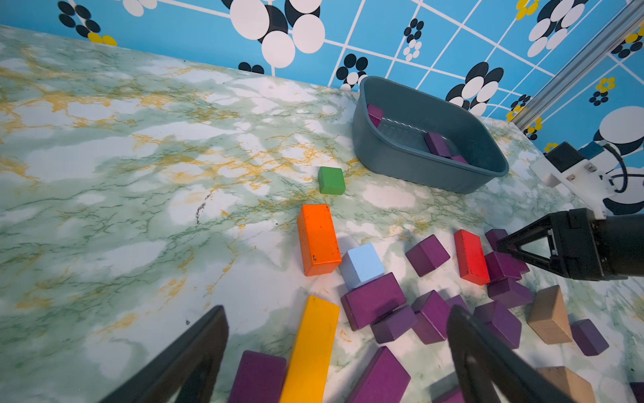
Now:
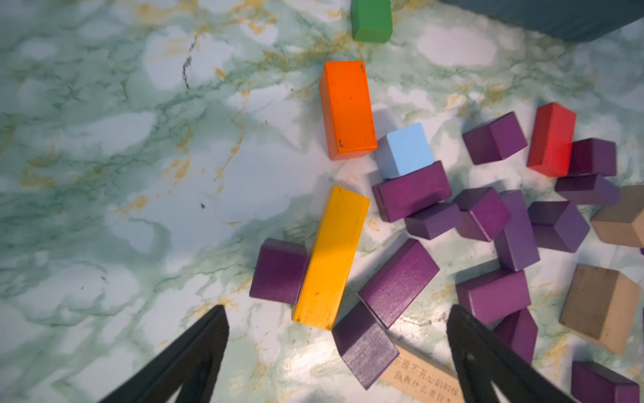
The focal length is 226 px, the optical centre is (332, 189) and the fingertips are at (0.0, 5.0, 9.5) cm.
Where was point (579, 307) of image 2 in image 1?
out of view
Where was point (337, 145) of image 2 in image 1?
[311, 259]
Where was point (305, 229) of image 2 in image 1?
[282, 344]
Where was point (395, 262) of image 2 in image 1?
[368, 373]
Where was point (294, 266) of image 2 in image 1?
[270, 383]
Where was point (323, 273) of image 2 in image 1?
[299, 390]
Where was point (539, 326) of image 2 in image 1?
out of view
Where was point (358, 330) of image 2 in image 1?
out of view
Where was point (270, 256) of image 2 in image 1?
[250, 363]
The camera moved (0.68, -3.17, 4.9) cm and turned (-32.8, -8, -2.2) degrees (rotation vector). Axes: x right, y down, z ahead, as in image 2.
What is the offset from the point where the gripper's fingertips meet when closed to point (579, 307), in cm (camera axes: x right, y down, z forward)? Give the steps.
Match in image 1: out of view, so can't triangulate
Depth ≈ 20.7 cm
Right of the camera ≈ 22.6 cm
Down from the camera ≈ 10.3 cm
Offset = (right, down, depth) - fingertips = (22.6, 10.3, 20.7) - (0.0, 5.0, 9.5) = (22.6, 5.3, 11.2) cm
Between the fingers? no
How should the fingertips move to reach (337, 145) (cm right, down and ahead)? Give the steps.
Match in image 1: (311, 259)
Lens distortion: small, but non-square pixels can throw off triangulation
Depth ≈ 15.1 cm
Right of the camera ≈ 0.3 cm
Down from the camera ≈ -2.7 cm
Offset = (right, down, depth) - fingertips = (0.3, -2.7, 15.1) - (0.0, 5.0, 9.5) = (0.3, -7.7, 5.6) cm
Between the fingers? no
